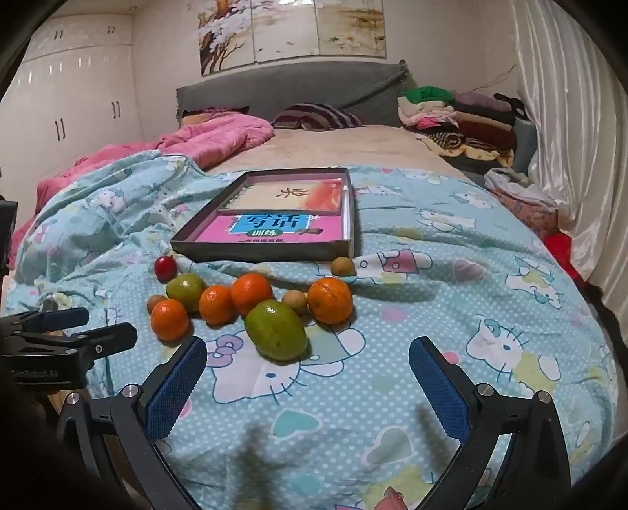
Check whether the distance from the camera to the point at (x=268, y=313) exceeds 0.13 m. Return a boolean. True
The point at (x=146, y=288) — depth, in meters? About 0.240 m from the camera.
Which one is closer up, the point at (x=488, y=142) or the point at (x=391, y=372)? the point at (x=391, y=372)
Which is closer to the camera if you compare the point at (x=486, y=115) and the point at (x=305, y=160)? the point at (x=305, y=160)
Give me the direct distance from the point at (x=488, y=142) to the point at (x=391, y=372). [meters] Best guess: 1.833 m.
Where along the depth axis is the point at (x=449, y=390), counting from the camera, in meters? I'd say 0.067 m.
